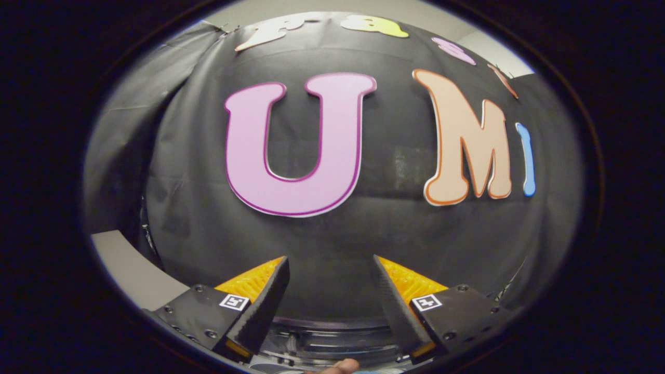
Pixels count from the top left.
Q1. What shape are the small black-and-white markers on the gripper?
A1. Roughly square

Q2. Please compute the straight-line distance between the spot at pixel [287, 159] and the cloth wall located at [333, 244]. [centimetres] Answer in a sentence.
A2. The vector from the spot at pixel [287, 159] to the cloth wall located at [333, 244] has a length of 19.9 centimeters.

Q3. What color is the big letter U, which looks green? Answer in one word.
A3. Purple

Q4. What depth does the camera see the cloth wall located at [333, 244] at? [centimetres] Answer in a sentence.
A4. The estimated depth of the cloth wall located at [333, 244] from the camera is 31.0 centimeters.

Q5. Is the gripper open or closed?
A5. The gripper is open, with its two jaws apart.

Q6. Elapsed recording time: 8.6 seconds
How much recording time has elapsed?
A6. The elapsed recording time is 8.6 seconds.

